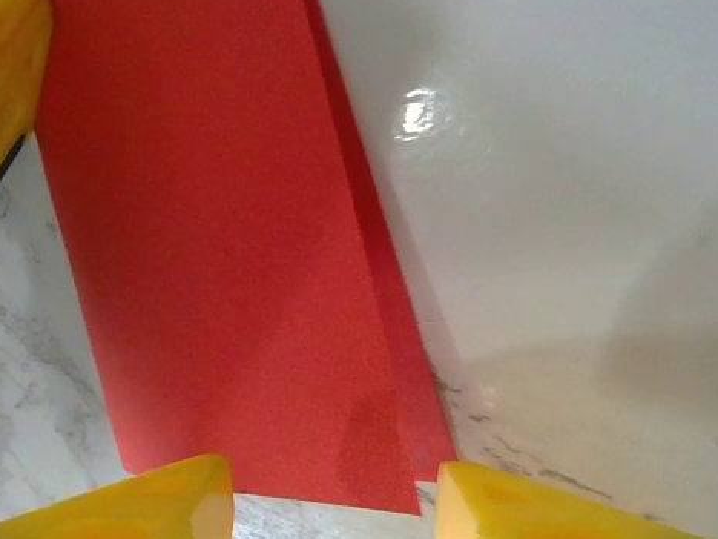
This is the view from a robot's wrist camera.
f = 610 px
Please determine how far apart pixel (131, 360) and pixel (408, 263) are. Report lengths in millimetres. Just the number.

92

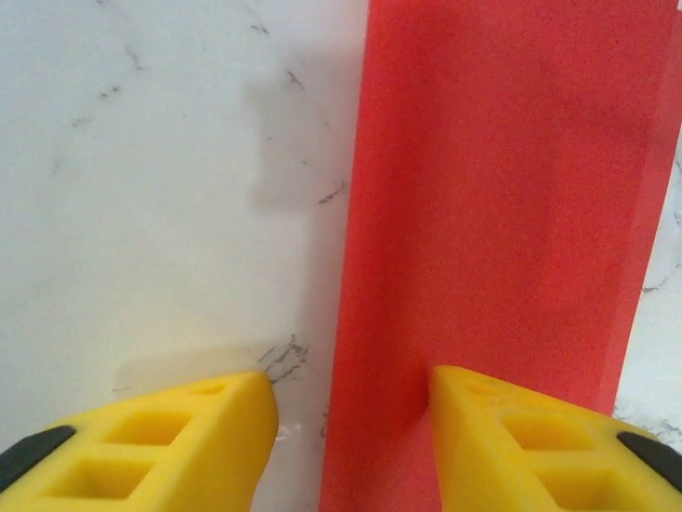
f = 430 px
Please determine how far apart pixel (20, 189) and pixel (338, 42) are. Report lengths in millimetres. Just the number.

60

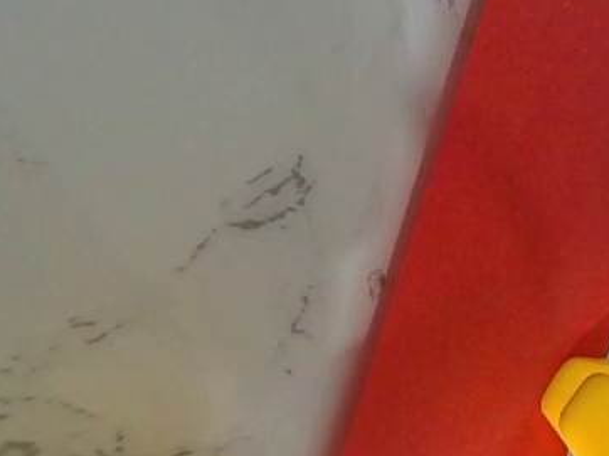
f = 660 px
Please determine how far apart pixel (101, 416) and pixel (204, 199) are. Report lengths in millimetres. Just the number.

30

